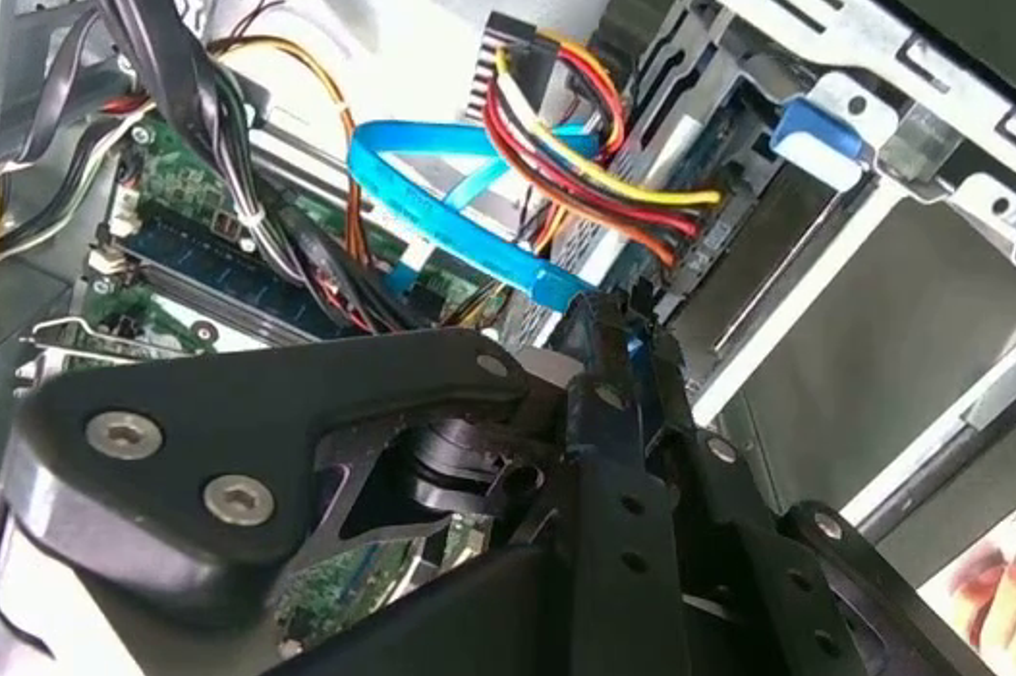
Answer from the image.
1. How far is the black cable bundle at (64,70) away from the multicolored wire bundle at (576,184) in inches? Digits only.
6.0
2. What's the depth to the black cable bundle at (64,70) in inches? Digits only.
8.0
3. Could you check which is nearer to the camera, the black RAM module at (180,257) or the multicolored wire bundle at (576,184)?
multicolored wire bundle
